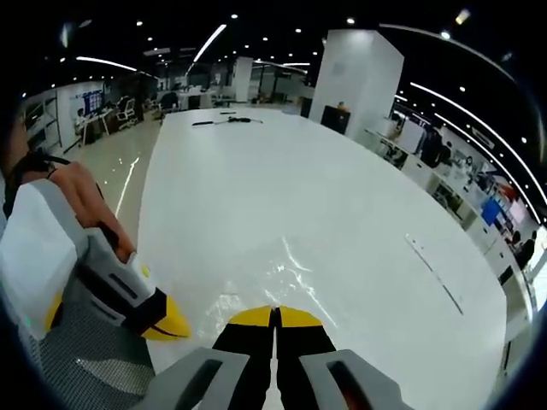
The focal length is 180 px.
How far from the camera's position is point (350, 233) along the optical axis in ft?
1.209

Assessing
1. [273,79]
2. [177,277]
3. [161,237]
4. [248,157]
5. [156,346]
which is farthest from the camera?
[273,79]

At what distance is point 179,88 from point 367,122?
456.4cm

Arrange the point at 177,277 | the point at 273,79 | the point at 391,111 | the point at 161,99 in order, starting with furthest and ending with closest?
the point at 273,79 > the point at 161,99 > the point at 391,111 > the point at 177,277

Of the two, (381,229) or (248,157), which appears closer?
(381,229)

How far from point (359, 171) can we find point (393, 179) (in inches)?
8.53

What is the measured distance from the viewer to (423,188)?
1.525m

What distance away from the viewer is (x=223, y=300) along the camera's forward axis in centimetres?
22.3

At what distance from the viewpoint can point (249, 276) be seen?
259 mm

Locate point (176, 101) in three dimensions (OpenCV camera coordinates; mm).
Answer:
(-2379, -2851, 3220)

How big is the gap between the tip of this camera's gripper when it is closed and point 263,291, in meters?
0.130

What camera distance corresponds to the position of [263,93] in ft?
14.442

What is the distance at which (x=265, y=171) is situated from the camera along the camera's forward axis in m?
0.509

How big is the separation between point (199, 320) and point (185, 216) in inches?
8.10

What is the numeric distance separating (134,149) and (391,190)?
344.6 centimetres

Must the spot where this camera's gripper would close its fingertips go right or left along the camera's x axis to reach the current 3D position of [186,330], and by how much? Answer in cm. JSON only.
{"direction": "left", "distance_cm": 10.1}

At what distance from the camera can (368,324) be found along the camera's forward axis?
0.217m

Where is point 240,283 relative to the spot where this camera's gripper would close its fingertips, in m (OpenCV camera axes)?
(-0.060, 0.040, 0.120)

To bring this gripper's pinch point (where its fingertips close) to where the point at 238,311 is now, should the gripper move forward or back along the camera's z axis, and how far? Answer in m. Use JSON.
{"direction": "forward", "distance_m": 0.087}

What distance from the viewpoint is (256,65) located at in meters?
3.771

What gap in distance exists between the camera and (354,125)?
75.10 inches

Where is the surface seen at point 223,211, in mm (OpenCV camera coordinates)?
(-103, -14, 355)

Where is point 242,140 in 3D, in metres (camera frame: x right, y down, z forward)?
(-0.132, -0.321, 0.687)

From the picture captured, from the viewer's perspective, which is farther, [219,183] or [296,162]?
[296,162]

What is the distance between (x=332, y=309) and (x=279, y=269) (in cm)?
10.5

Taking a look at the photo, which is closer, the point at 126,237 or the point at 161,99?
the point at 126,237

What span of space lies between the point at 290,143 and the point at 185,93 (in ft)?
14.248
